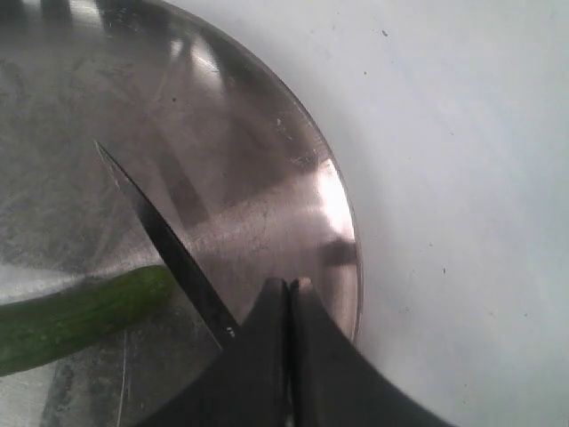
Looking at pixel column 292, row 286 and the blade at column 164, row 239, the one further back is the blade at column 164, row 239.
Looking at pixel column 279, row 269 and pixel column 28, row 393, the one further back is pixel column 279, row 269.
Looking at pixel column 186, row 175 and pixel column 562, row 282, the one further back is pixel column 562, row 282.
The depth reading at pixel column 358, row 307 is 217 millimetres.
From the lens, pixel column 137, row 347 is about 190 millimetres away.
